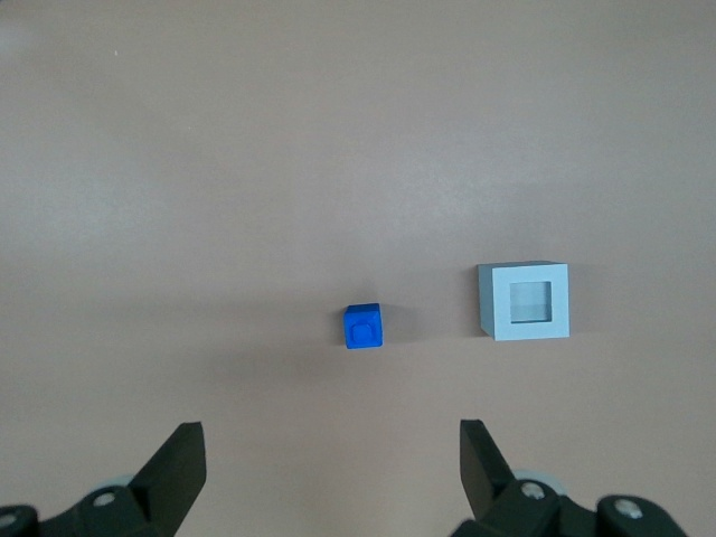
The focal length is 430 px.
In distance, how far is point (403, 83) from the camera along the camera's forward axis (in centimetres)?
59.1

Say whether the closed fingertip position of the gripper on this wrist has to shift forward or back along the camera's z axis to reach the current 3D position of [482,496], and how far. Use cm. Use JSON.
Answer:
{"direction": "back", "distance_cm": 4.4}

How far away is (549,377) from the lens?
2.004 ft

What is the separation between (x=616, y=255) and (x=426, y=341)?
0.951ft

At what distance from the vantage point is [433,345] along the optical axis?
61.6 centimetres

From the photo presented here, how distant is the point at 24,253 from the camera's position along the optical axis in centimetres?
63.3

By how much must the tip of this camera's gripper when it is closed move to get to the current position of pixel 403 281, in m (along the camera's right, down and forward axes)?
(0.067, -0.036, 0.456)

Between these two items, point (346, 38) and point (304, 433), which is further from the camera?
point (304, 433)

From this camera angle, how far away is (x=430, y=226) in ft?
1.981

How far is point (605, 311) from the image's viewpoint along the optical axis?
60.1 centimetres

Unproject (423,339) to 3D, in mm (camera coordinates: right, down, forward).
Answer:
(86, 100, 615)

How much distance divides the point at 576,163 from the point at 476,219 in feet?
0.513

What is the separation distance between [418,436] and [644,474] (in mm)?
329

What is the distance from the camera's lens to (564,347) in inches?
23.89

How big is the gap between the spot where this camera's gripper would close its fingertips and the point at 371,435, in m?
0.511

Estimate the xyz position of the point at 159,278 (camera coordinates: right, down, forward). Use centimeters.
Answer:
(-29.7, 1.3, 62.6)

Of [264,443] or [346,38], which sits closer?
[346,38]

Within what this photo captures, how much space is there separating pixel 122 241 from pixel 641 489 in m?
0.835

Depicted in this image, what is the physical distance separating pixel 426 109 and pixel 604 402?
1.590 feet

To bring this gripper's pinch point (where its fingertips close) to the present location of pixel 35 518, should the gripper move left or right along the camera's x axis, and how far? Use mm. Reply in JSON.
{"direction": "left", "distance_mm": 62}

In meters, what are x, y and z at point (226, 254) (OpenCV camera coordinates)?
(-0.196, -0.021, 0.620)

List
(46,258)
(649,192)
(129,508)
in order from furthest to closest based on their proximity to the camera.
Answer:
(46,258) → (649,192) → (129,508)

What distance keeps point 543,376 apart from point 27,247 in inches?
30.56

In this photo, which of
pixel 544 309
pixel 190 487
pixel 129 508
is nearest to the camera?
pixel 129 508

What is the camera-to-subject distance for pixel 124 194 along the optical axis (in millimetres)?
620

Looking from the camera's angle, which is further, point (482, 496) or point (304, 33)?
point (304, 33)

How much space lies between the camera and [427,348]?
0.616m
